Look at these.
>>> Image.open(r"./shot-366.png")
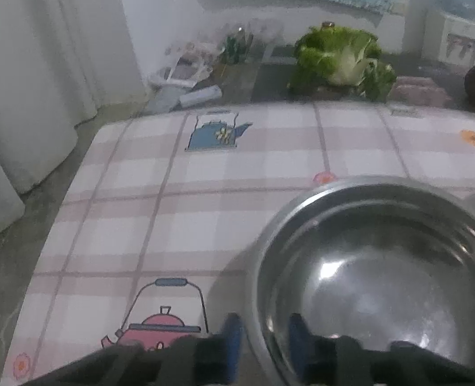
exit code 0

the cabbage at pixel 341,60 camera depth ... 46.3cm.
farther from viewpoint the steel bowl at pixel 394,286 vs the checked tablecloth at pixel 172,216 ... The checked tablecloth.
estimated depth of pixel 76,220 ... 27.8cm.
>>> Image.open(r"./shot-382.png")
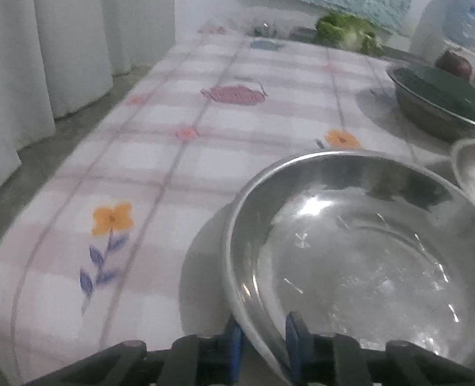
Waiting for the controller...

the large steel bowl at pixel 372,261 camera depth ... 18.1cm.
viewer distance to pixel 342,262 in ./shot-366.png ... 17.9cm.
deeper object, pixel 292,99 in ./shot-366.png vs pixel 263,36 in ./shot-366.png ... Pixel 263,36 in ./shot-366.png.
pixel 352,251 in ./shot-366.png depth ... 18.1cm.
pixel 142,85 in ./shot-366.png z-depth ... 149.2cm.
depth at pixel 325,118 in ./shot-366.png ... 34.3cm.
